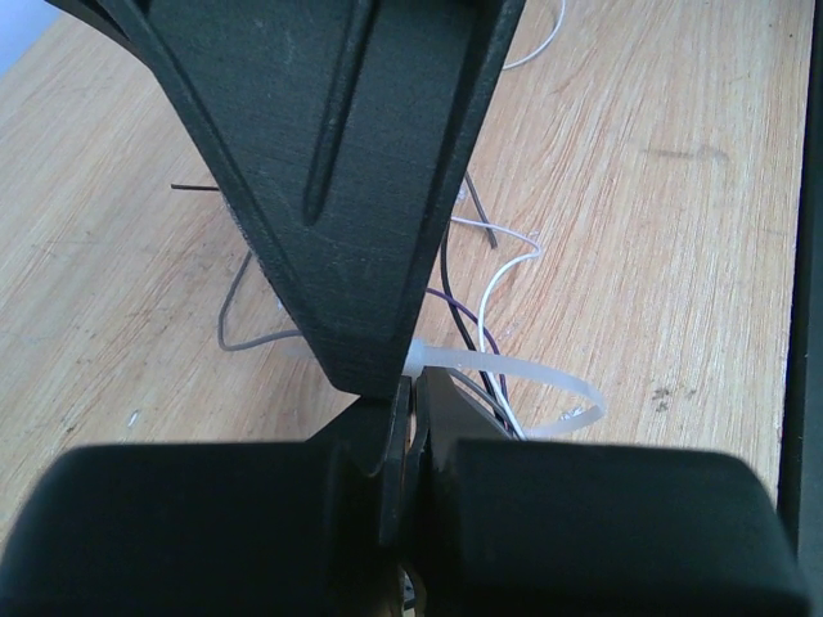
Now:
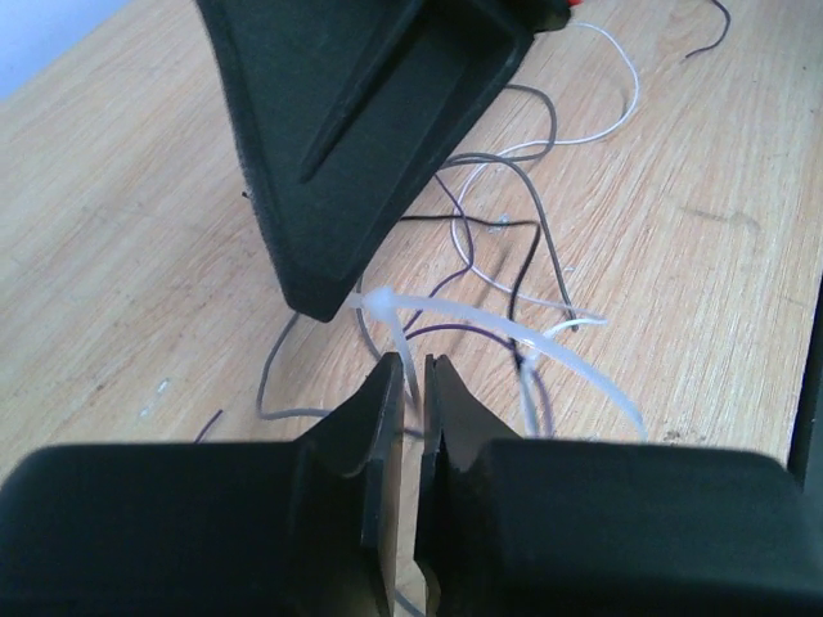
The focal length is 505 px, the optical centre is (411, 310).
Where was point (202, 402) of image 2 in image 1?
[175, 430]
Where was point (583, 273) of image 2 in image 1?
[549, 235]
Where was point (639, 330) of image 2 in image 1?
[614, 287]
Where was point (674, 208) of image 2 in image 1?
[637, 152]
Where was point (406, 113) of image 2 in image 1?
moved
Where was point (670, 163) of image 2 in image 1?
[627, 105]
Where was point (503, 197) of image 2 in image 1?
hidden
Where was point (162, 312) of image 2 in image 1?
[124, 342]
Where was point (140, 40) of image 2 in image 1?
[69, 61]
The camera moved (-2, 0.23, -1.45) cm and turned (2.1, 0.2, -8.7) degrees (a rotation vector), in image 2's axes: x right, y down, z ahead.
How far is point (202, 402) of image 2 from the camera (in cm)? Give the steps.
Match in image 1: (175, 430)
Lens distortion: small
Corrected for the turn = (175, 430) rotated by (-2.1, -0.2, 8.7) degrees = (154, 412)
Shift in x = 154 − 202 = -48 px
Pixels from centre = 154 − 411 = -257 px
Depth = (focal length × move right − pixels from centre × move ahead) / shift = (505 × (-2) − (-257) × (-1.45)) / (-48) = (-1010 − 372.65) / (-48) = -1382.65 / (-48) = 28.8 cm
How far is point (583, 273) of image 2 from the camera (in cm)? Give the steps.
Match in image 1: (549, 235)
Lens distortion: small
Corrected for the turn = (549, 235) rotated by (-2.1, -0.2, 8.7) degrees = (555, 275)
Shift in x = 555 − 583 = -28 px
Pixels from centre = 555 − 411 = 144 px
Depth = (focal length × move right − pixels from centre × move ahead) / shift = (505 × (-2) − 144 × (-1.45)) / (-28) = (-1010 − (-208.8)) / (-28) = -801.2 / (-28) = 28.6 cm
